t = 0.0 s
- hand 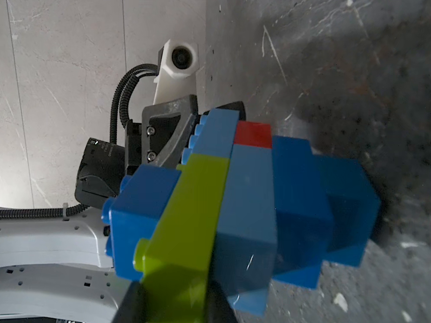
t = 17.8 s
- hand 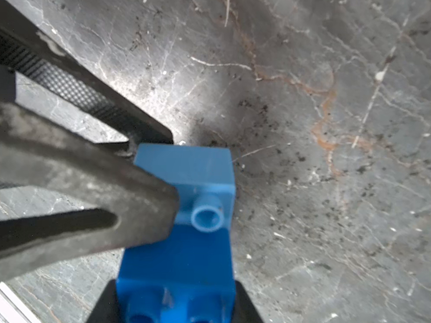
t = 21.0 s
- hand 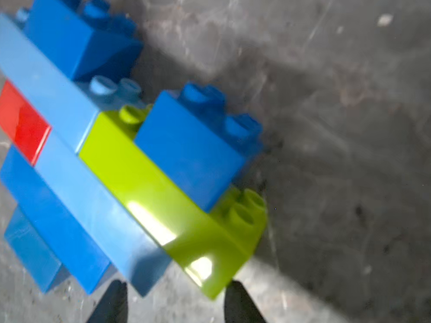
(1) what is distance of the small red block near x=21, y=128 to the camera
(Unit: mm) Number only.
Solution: 106
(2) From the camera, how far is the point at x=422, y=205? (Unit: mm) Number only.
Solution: 97
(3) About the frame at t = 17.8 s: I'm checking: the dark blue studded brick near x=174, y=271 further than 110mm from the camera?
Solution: No
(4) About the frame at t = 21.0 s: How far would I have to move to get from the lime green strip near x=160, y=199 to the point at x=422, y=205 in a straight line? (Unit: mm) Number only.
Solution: 79
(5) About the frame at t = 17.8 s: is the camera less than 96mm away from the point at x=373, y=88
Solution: No
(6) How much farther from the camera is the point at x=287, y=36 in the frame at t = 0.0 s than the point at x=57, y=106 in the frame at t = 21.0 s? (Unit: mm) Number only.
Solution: 109
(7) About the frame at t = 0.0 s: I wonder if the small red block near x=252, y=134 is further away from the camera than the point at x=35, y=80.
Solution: No
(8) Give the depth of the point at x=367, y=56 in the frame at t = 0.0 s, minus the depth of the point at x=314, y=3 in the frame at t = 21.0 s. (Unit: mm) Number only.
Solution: 37
